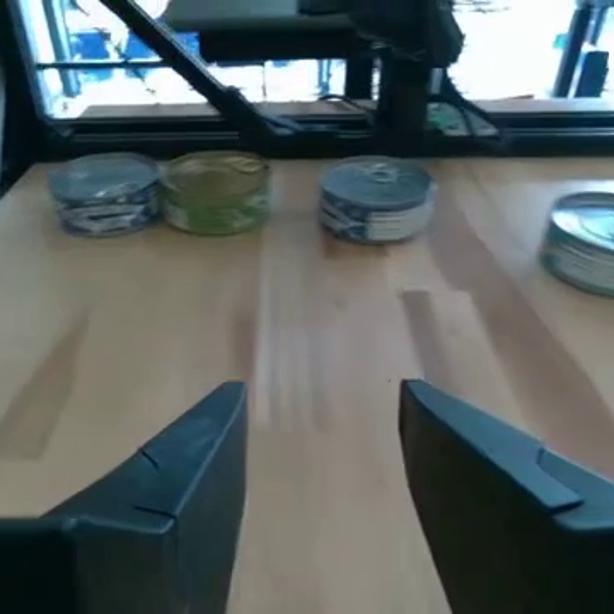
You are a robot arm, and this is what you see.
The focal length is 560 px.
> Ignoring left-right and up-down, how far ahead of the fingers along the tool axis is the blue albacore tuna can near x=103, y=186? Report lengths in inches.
12.6 in
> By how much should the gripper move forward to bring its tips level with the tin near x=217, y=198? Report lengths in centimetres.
30.5 cm
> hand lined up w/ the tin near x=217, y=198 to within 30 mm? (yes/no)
No
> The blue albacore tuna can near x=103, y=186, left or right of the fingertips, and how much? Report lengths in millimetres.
Left 142 mm
